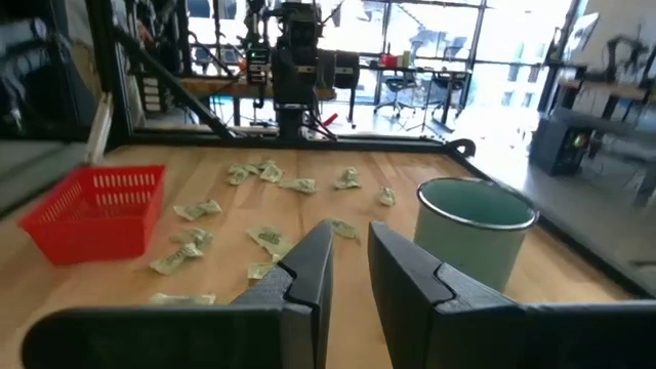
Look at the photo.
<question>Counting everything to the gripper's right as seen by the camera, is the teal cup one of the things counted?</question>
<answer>Yes</answer>
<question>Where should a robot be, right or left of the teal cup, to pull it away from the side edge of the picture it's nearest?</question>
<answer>Left</answer>
